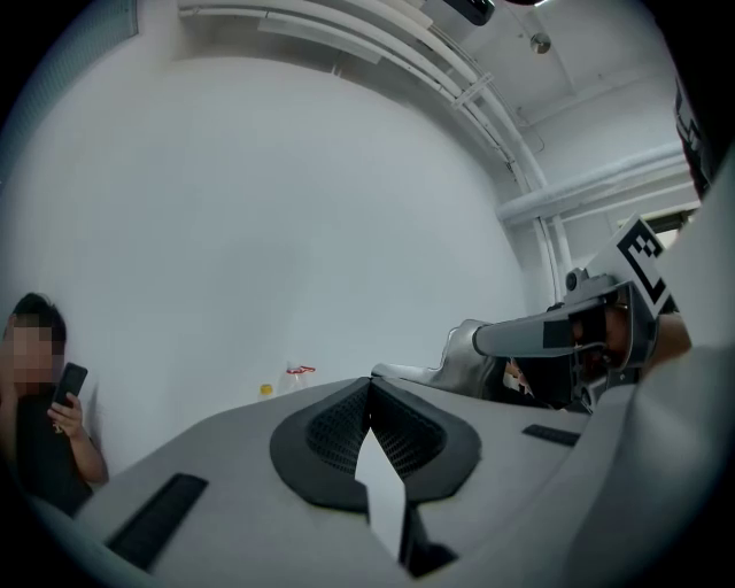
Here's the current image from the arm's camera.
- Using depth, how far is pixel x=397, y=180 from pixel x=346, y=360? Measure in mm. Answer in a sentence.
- I'd say 546 mm.
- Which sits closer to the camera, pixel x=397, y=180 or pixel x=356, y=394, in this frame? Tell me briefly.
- Looks like pixel x=356, y=394.
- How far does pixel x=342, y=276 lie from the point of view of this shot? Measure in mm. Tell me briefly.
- Approximately 456 mm.
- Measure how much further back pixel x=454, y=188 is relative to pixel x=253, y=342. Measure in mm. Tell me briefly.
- About 213 mm.
